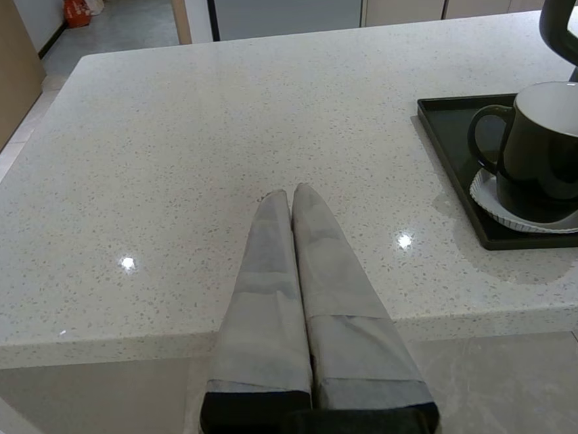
Prompt: depth of the spot at pixel (x=60, y=204)
Roughly is fine.
Response: about 48 cm

Prompt: What's the depth of the spot at pixel (x=52, y=79) in this frame? Roughly is fine.
Response: about 300 cm

Prompt: Estimate depth: the spot at pixel (x=288, y=171). Roughly is fine.
Response: about 50 cm

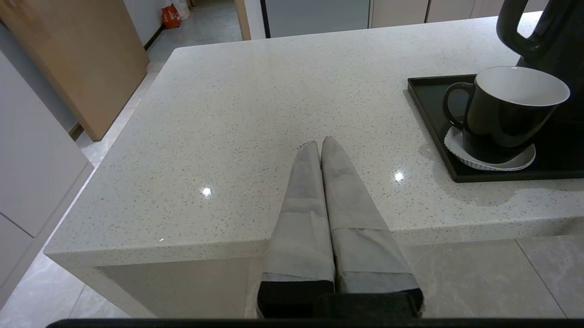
Prompt: depth of the spot at pixel (x=384, y=99)
Roughly is fine.
Response: about 53 cm

Prompt: What's the depth of the spot at pixel (x=164, y=30) in this frame? Roughly is fine.
Response: about 380 cm

Prompt: Estimate depth: the spot at pixel (x=48, y=199). Roughly is fine.
Response: about 157 cm

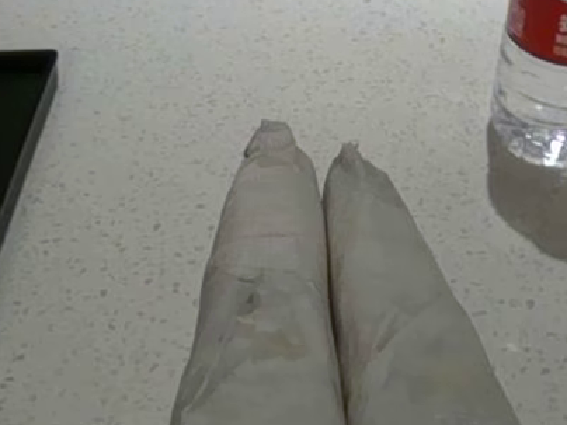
Prompt: depth of the spot at pixel (x=93, y=41)
Roughly is fine.
Response: about 54 cm

Prompt: What's the depth of the spot at pixel (x=122, y=156) in this frame? Roughly is fine.
Response: about 46 cm

Prompt: Estimate depth: the spot at pixel (x=260, y=90). Roughly is fine.
Response: about 50 cm

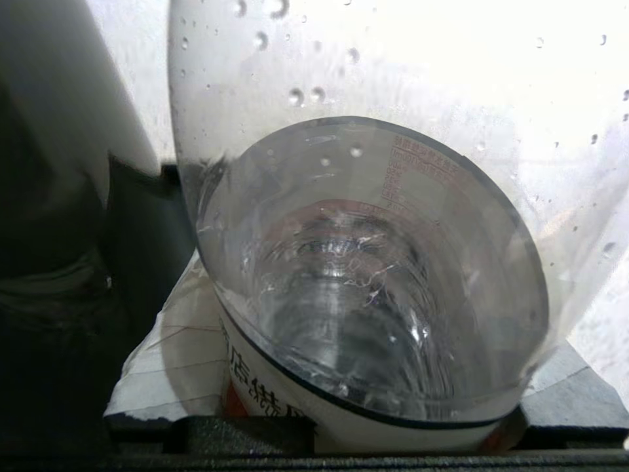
Prompt: depth of the spot at pixel (x=106, y=24)
Roughly is fine.
Response: about 31 cm

Prompt: What's the depth of the spot at pixel (x=135, y=32) in this frame? Roughly is fine.
Response: about 30 cm

Prompt: Estimate depth: the spot at pixel (x=145, y=96). Roughly is fine.
Response: about 28 cm

